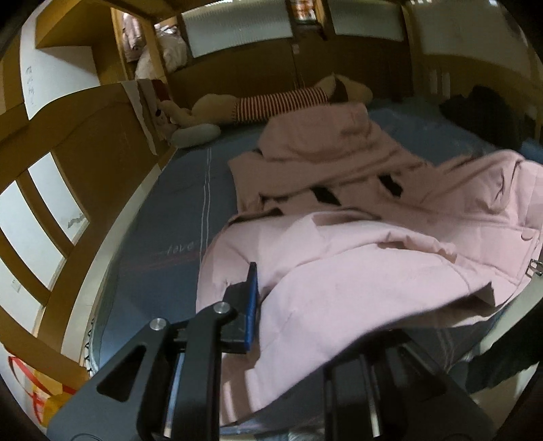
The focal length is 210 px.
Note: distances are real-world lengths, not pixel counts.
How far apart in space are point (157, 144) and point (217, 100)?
1.305ft

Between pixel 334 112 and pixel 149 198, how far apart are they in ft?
2.03

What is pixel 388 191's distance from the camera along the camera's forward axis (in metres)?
0.36

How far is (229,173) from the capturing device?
618 millimetres

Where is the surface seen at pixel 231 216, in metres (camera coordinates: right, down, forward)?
(-0.087, 0.000, 0.448)

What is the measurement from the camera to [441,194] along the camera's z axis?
0.929ft

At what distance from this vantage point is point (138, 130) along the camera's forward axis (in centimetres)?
69.3

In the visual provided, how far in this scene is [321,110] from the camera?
0.40 meters

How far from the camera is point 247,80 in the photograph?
1.14 metres

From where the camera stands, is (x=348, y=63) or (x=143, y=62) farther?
(x=348, y=63)

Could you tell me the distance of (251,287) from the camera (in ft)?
0.31

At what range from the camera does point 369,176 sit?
413 mm

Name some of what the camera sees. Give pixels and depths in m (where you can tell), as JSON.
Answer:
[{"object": "large pink padded coat", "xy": [356, 271]}, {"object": "grey-blue bed sheet", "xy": [176, 210], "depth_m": 0.518}]

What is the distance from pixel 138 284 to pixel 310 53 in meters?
1.51

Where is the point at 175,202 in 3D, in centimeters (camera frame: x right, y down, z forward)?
(-27.8, -4.1, 55.9)

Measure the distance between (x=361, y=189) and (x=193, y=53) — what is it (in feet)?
4.58

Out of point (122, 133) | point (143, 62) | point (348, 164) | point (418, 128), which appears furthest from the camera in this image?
point (143, 62)

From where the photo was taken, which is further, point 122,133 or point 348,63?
point 348,63
